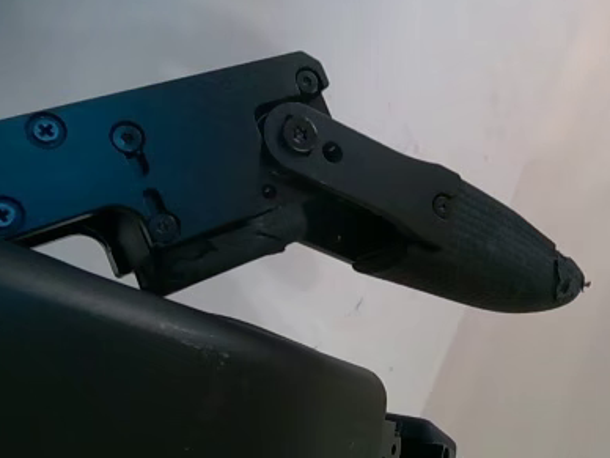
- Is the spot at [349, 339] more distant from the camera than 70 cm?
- No
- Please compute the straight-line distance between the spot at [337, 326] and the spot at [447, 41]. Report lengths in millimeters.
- 212 mm
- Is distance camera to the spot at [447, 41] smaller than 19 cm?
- No
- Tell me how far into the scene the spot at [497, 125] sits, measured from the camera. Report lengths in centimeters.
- 52.1 cm
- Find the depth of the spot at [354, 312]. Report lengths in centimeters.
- 41.0 cm
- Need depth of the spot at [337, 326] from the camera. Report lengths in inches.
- 15.6 in
